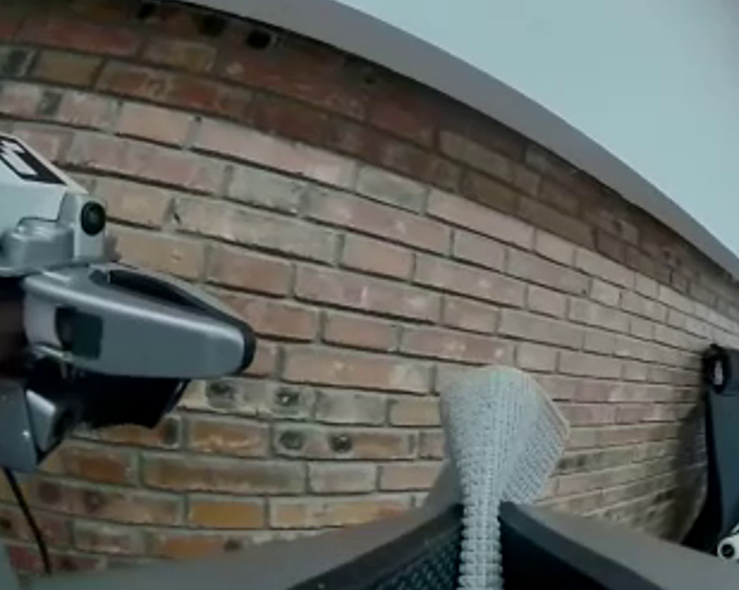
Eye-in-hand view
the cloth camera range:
7.9 centimeters
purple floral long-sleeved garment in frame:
No
